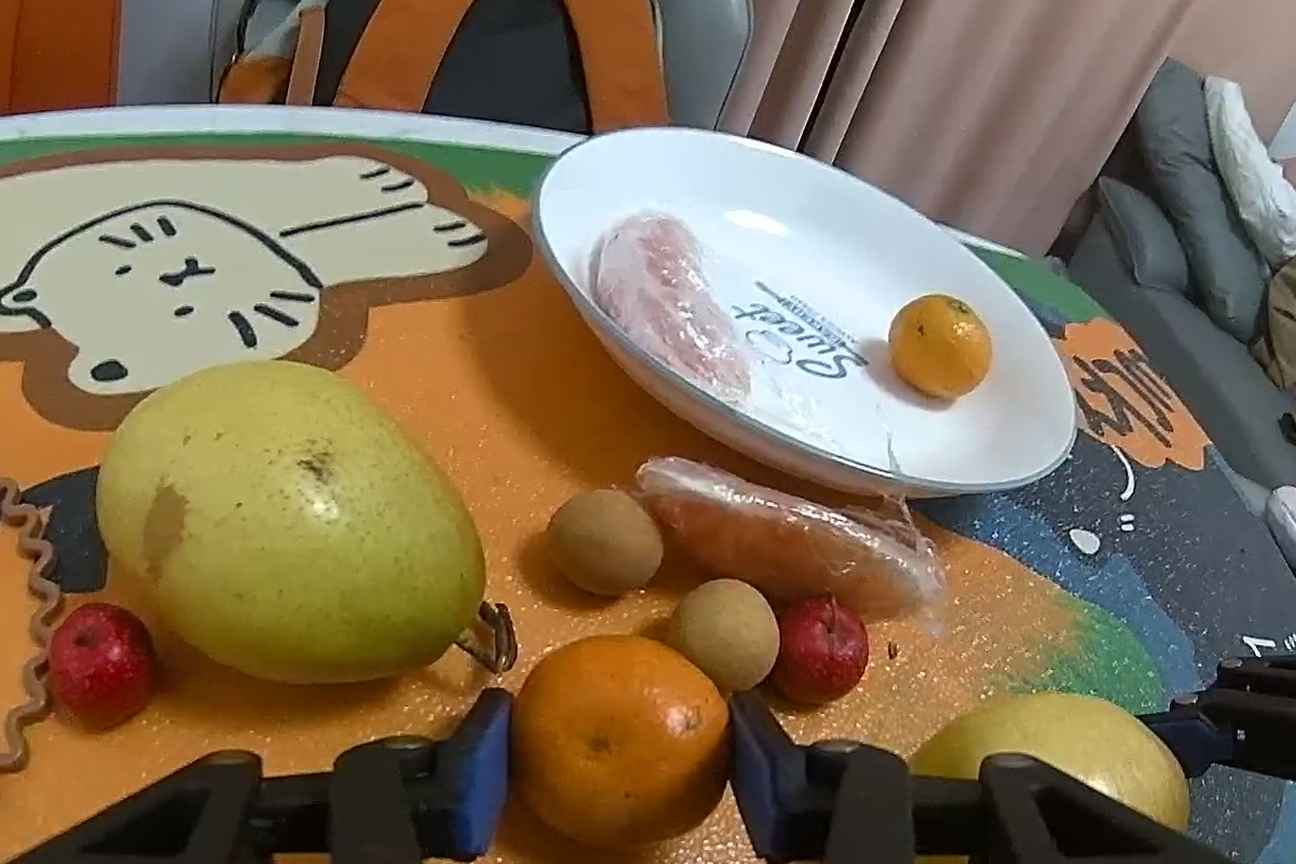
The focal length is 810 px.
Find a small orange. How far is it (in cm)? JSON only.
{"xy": [617, 722], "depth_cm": 13.0}
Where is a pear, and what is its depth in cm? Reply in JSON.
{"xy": [294, 536], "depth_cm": 12.6}
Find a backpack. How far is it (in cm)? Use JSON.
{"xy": [449, 21], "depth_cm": 50.3}
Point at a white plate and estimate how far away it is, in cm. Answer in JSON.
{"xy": [815, 255], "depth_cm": 32.1}
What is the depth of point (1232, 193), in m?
1.402
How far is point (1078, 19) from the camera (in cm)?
125.2
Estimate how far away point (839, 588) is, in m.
0.185
